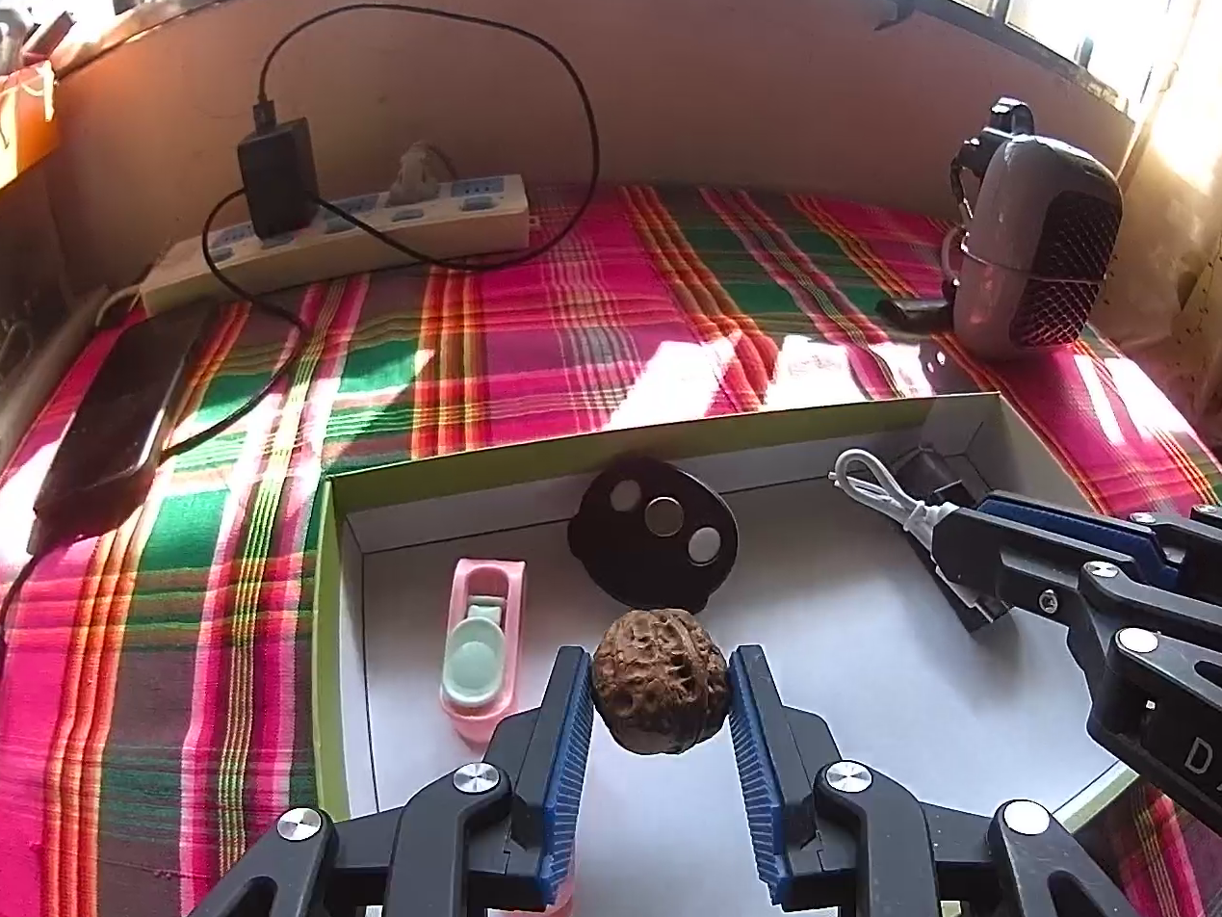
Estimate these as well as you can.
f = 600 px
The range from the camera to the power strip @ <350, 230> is 27.4 centimeters.
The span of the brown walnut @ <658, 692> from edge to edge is 2.6 centimeters.
